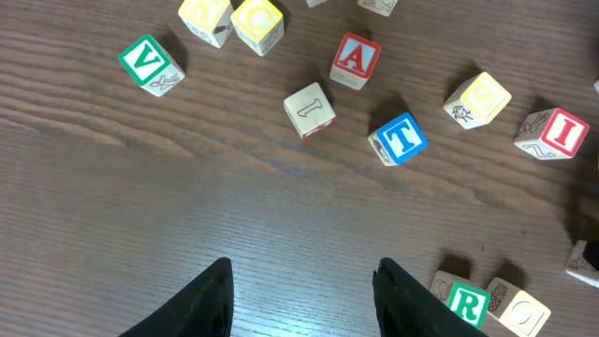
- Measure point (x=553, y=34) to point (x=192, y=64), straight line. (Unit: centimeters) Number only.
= 31.3
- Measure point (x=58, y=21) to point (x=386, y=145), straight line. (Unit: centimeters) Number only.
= 29.3
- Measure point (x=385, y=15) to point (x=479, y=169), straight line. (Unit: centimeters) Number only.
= 15.5
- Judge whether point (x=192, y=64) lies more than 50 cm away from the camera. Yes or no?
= No
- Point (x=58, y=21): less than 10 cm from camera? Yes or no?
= No
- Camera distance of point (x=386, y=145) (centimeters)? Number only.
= 22.7
